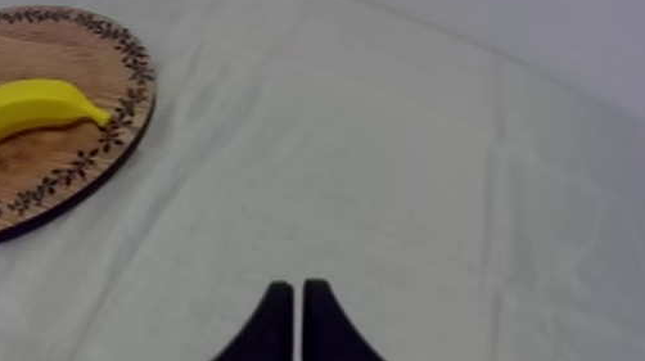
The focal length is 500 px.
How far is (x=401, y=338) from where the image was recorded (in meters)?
0.299

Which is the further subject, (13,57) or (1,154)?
(13,57)

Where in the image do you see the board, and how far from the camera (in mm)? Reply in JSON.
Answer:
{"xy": [116, 93], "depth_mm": 389}

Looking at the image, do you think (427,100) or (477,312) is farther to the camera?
(427,100)

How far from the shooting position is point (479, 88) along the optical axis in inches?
20.87

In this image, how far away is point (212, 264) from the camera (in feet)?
1.008

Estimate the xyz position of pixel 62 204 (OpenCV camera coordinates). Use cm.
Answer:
(-17.4, 1.5, 30.3)

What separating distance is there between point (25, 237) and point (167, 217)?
0.101 m

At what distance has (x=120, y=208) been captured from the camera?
0.321 metres

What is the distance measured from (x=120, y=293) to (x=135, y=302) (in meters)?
0.012

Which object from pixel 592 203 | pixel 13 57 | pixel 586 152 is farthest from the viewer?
pixel 586 152

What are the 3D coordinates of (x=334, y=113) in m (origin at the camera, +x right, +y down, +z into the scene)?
(0.011, -0.059, 0.439)

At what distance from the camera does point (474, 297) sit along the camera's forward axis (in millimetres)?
333

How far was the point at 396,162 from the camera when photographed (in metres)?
0.413

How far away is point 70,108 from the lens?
1.111 feet

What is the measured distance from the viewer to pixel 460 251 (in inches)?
14.19

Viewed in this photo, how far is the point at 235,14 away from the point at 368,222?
0.975ft

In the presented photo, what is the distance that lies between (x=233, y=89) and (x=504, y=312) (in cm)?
29.1
